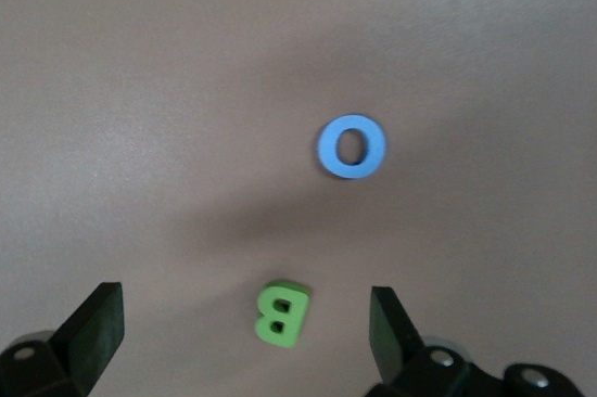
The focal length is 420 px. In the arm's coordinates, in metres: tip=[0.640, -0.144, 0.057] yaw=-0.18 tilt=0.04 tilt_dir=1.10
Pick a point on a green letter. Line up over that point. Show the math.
Green letter: pixel (283, 299)
Going straight down, the gripper lands at: (253, 258)
Offset right in the image ≈ 0.015 m
Offset up in the image ≈ -0.023 m
Image right, in the arm's axes = (cos(yaw), sin(yaw)) = (cos(-0.18), sin(-0.18)) = (0.984, -0.179)
Image up, in the arm's axes = (-sin(yaw), cos(yaw)) = (0.179, 0.984)
Move = offset right × image right + offset up × image up = 0.015 × (0.984, -0.179) + (-0.023) × (0.179, 0.984) = (0.011, -0.025) m
New position = tip + move = (0.640, -0.144) + (0.011, -0.025) = (0.651, -0.169) m
Length of the move = √(0.011² + (-0.025)²) = 0.027 m
Lined up already (within 0.02 m)? 0.027 ≥ 0.02, so no
